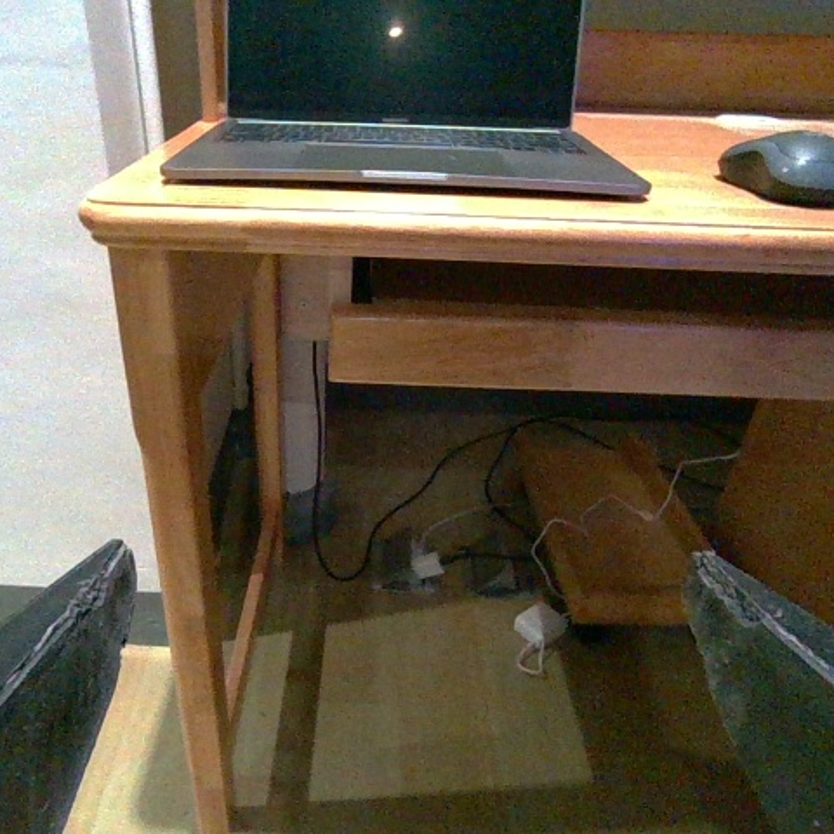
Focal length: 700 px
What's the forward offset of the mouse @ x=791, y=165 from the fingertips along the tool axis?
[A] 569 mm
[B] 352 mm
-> [B]
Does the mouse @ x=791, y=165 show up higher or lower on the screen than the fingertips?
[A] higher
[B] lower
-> [A]
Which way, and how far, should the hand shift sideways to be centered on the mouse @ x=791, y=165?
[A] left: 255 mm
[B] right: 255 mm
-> [B]
